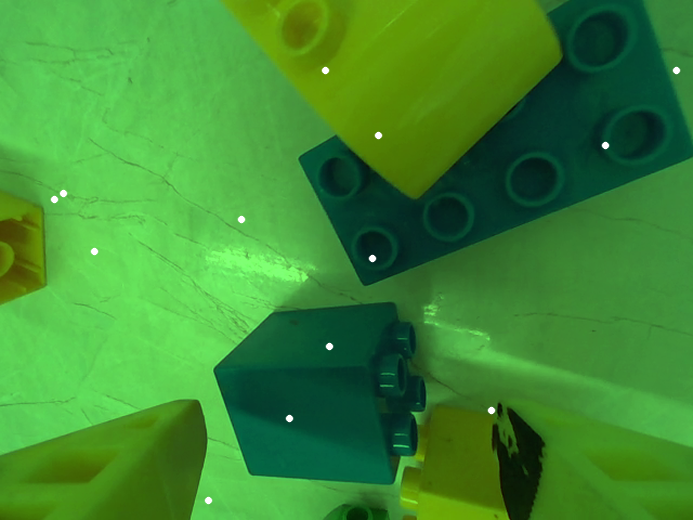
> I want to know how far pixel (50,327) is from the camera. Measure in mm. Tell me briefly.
Somewhere near 162 mm.
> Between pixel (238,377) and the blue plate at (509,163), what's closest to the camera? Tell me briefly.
The blue plate at (509,163), I think.
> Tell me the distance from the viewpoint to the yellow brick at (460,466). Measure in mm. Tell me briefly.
Roughly 103 mm from the viewpoint.
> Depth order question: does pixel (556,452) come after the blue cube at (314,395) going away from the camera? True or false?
False.
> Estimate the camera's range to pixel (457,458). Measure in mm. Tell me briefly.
About 105 mm.
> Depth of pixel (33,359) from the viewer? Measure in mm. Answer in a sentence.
The camera is 172 mm from pixel (33,359).
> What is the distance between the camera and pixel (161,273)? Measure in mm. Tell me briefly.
Depth: 136 mm.
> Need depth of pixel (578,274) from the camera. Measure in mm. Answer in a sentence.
I'd estimate 98 mm.
